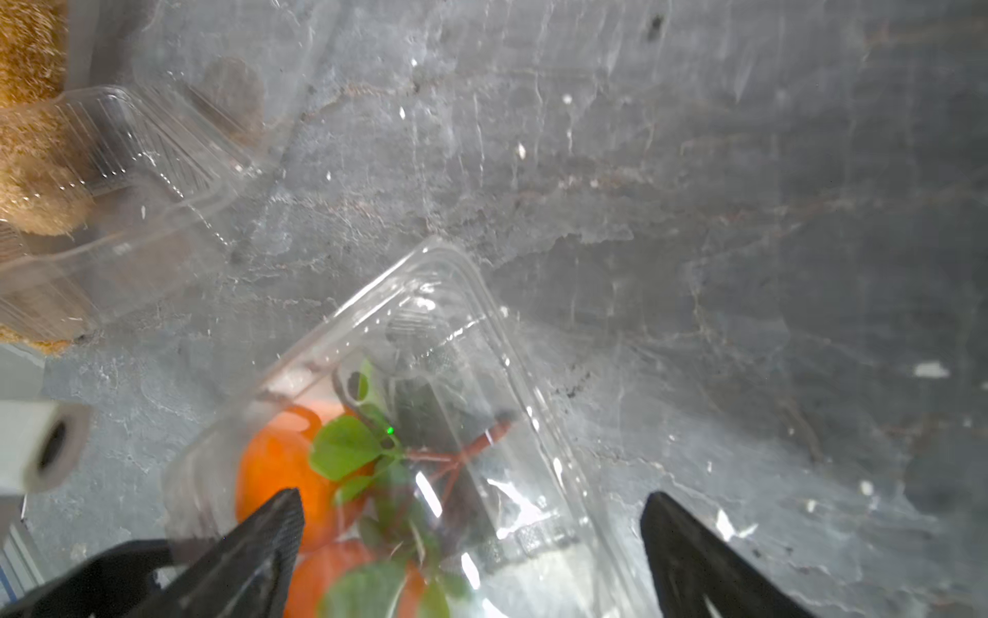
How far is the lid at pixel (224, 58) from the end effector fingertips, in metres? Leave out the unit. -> 0.306
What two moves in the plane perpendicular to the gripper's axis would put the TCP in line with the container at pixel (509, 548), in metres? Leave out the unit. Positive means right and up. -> [0.014, -0.066]
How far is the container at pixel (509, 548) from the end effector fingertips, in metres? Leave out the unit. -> 0.073
